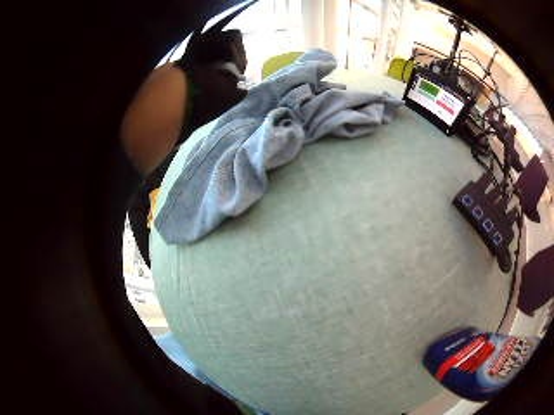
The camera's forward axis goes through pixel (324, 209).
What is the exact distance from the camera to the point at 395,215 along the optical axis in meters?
0.13

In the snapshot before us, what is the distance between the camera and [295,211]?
134mm

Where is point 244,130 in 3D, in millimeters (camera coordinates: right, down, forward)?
(-88, -87, 125)

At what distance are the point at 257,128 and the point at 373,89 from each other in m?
0.27

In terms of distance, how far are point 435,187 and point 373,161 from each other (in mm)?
87

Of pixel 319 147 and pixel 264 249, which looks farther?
pixel 319 147

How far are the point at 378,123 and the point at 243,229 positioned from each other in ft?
0.66

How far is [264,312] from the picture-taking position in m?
0.10

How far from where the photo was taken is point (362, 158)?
157 millimetres

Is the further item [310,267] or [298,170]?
[298,170]

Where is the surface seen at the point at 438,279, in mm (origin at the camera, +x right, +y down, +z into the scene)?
(115, 71, 100)

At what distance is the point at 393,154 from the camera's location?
0.16m

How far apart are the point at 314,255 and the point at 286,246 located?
0.086ft

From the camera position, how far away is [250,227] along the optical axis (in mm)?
129

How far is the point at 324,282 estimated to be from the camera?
109 millimetres

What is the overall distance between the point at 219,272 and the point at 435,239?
0.748 ft

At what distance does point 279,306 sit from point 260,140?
15.0 cm

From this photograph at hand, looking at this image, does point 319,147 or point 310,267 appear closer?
point 310,267

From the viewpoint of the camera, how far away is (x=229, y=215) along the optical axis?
0.12m

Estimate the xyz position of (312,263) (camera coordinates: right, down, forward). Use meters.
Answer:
(-0.011, 0.046, 0.115)

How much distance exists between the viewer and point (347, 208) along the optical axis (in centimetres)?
13.3
